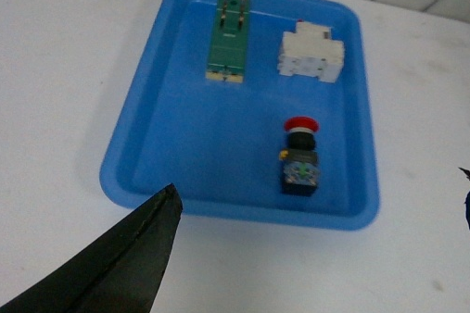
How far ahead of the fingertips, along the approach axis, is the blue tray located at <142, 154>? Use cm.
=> 22.1
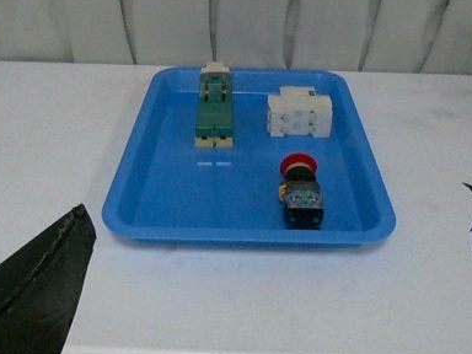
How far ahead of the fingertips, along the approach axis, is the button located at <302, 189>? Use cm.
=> 28.3
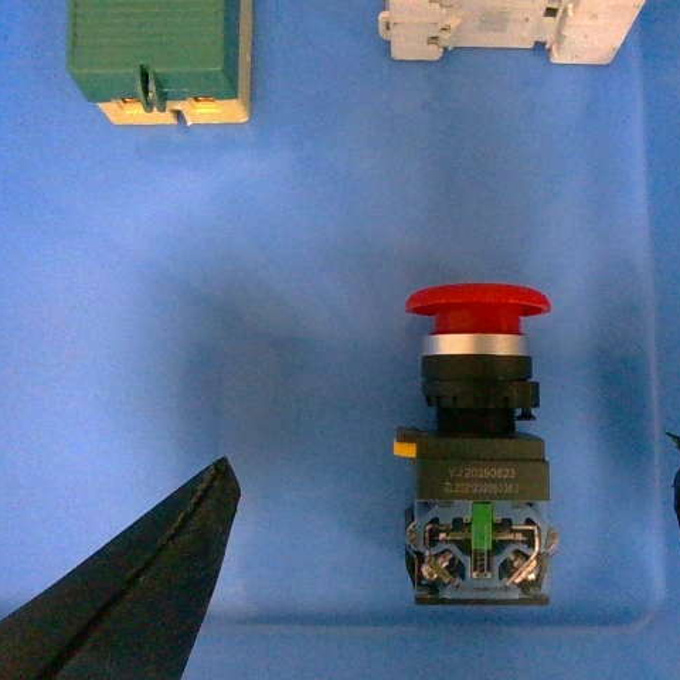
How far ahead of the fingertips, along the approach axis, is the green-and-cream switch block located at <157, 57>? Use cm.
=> 9.1
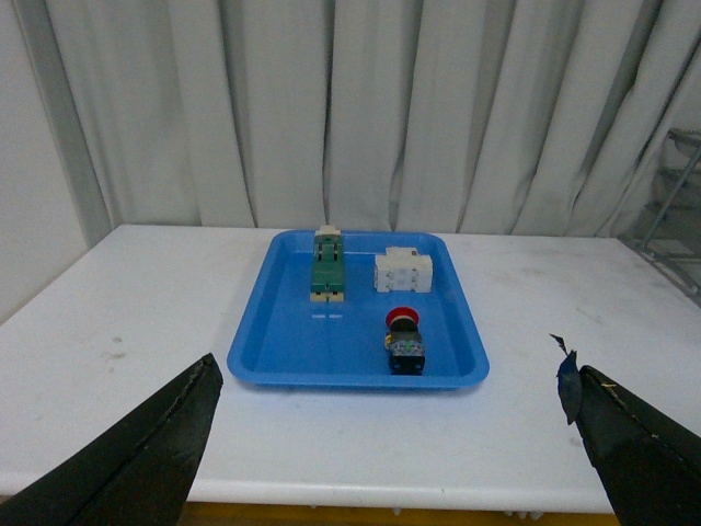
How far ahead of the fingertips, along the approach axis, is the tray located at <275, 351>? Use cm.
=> 30.5
